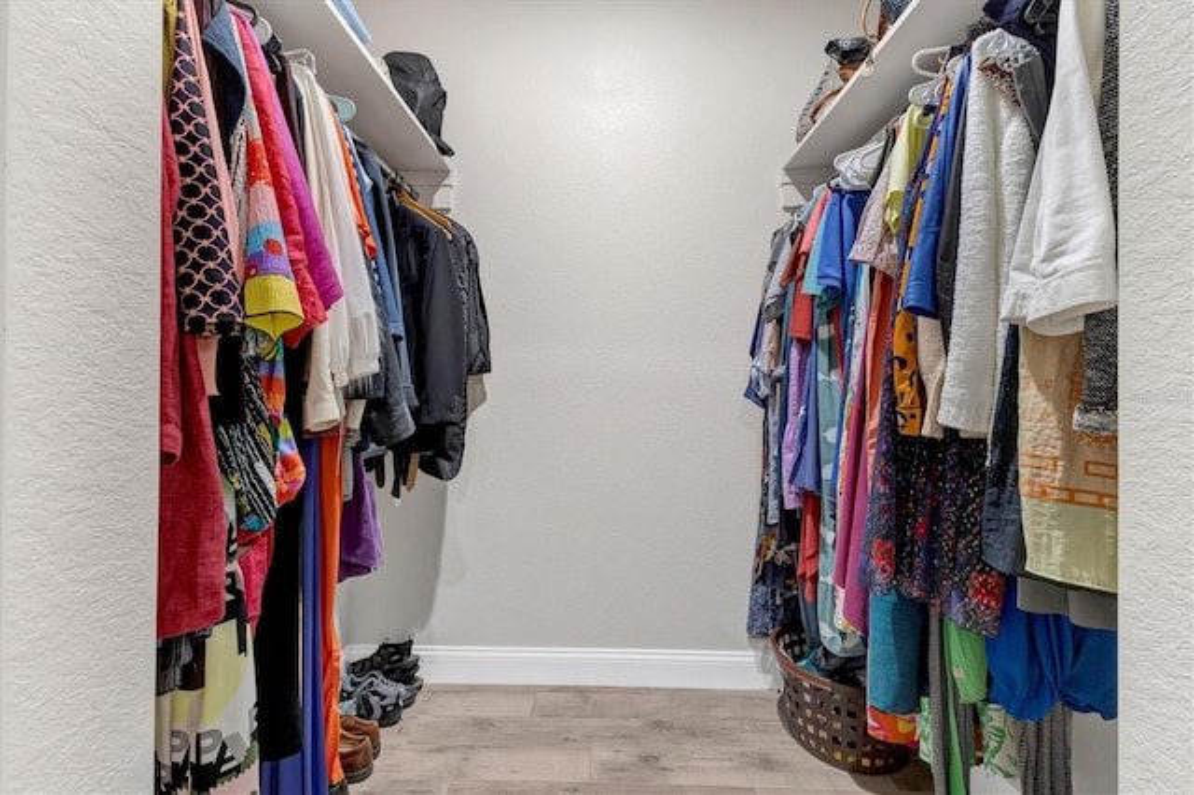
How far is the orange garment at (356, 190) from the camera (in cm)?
122.3
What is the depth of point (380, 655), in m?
1.968
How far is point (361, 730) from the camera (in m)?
1.597
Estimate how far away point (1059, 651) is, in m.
0.904
